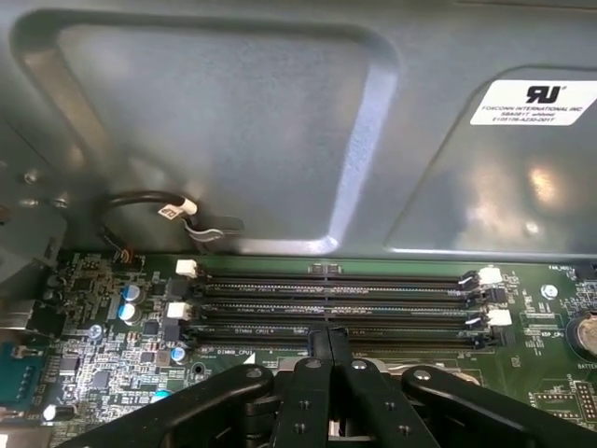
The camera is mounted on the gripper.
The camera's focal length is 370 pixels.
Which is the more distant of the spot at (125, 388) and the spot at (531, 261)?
The spot at (531, 261).
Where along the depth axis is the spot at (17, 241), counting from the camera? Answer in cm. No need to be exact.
Around 13 cm.
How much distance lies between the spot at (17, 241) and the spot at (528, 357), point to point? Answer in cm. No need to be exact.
Around 23 cm.
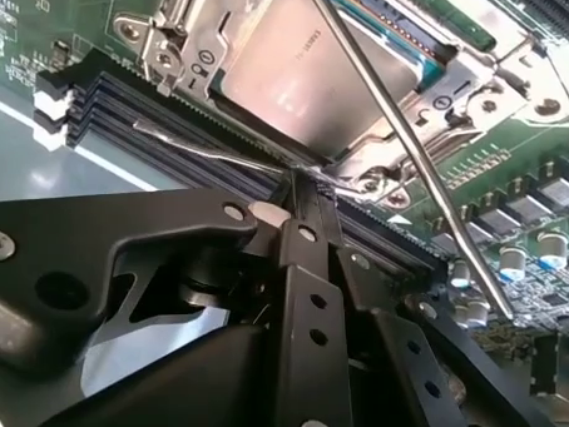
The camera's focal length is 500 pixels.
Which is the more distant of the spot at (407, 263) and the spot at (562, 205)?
The spot at (407, 263).
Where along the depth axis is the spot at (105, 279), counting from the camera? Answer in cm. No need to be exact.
Around 7 cm.
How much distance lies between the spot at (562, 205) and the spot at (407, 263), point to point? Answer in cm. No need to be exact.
Around 6 cm.
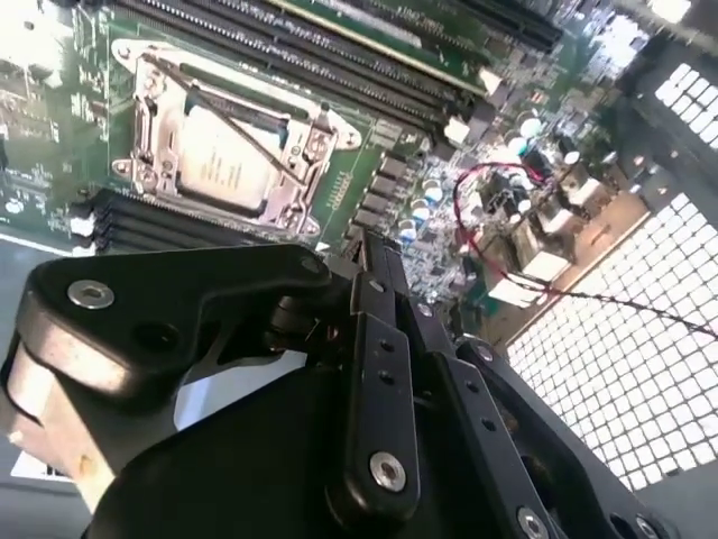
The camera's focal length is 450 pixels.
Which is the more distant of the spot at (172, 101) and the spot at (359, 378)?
The spot at (172, 101).
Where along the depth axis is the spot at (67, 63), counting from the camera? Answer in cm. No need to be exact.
Around 17 cm.
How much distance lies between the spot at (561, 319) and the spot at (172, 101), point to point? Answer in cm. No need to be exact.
Around 20 cm.
